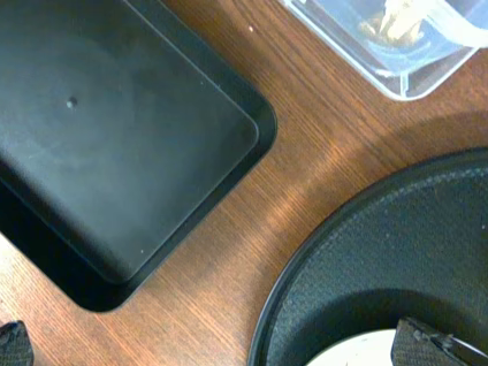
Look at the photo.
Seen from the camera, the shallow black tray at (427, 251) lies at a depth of 274 millimetres.
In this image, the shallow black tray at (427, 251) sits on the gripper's right.
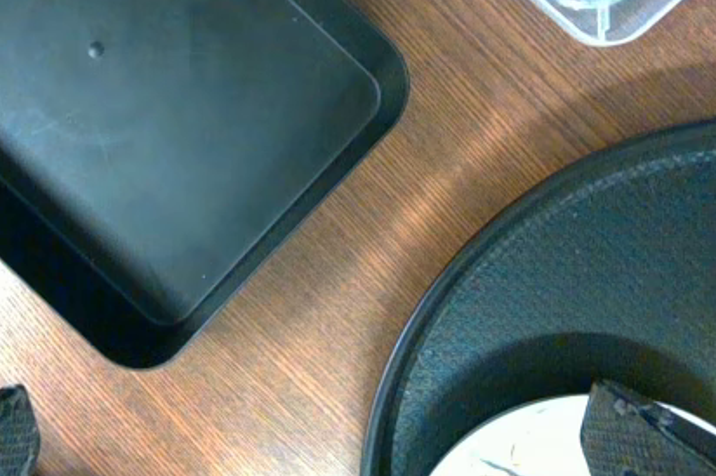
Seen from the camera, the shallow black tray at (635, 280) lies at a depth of 273 millimetres.
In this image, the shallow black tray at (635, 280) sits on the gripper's right.
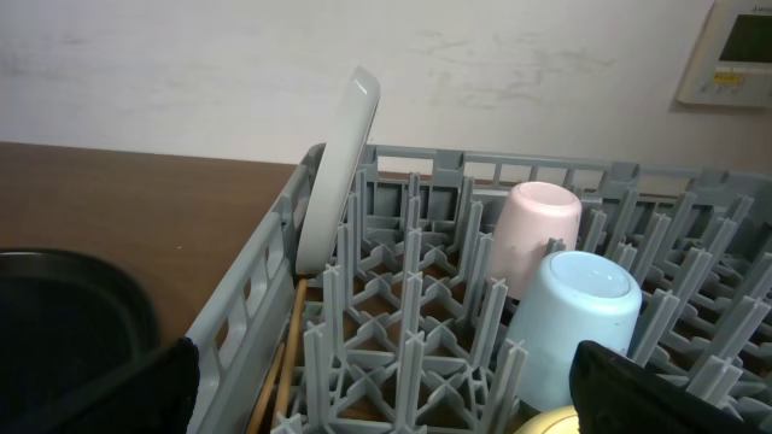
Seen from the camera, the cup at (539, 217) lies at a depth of 304 millimetres.
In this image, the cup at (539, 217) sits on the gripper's right.
